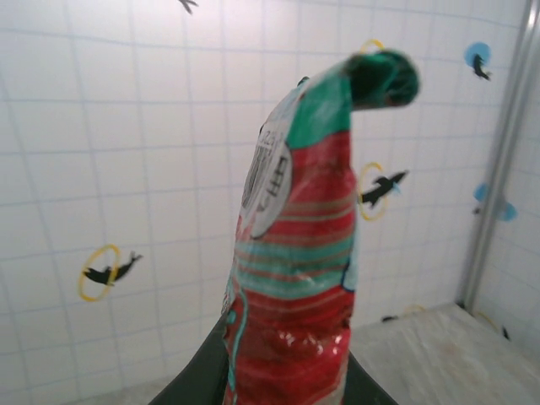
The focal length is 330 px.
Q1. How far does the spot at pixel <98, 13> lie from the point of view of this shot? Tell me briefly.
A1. The depth of the spot at pixel <98, 13> is 438 millimetres.

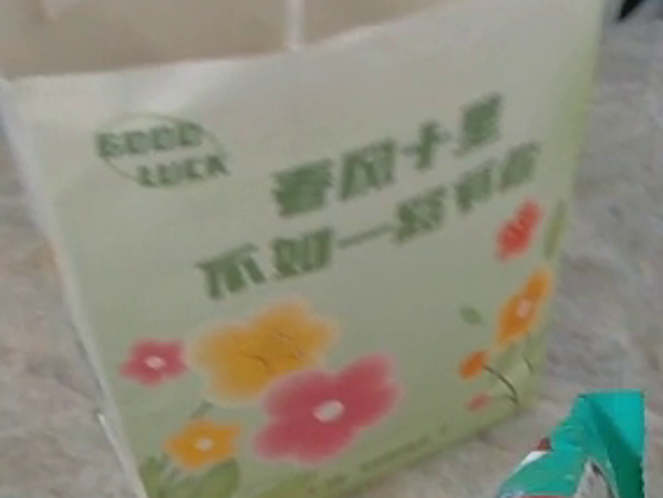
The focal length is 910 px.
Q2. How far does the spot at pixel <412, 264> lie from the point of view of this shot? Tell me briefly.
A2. The depth of the spot at pixel <412, 264> is 334 millimetres.

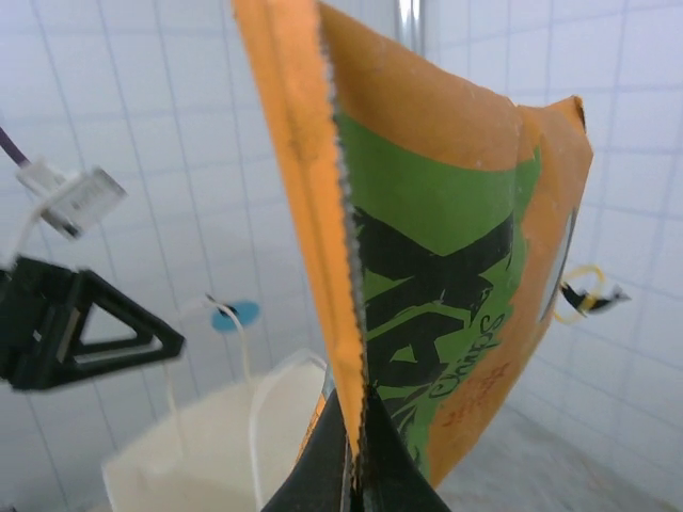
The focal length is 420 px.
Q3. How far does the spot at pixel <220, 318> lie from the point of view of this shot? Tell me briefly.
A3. The depth of the spot at pixel <220, 318> is 687 millimetres.

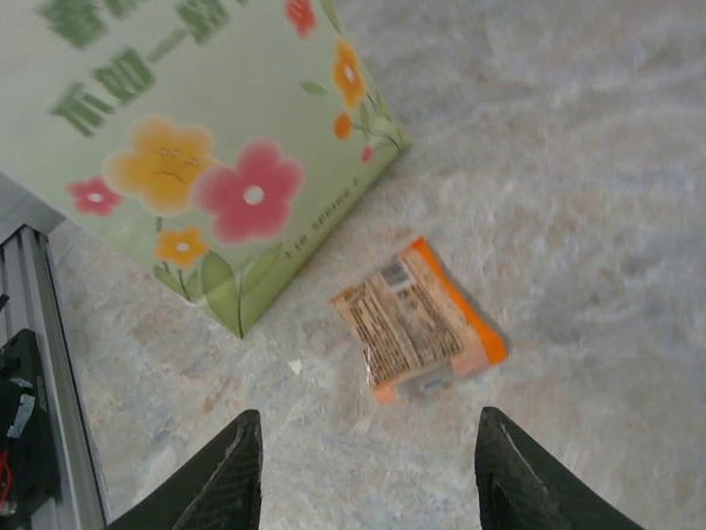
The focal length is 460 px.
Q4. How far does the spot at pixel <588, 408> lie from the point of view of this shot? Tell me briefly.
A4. The depth of the spot at pixel <588, 408> is 223 millimetres.

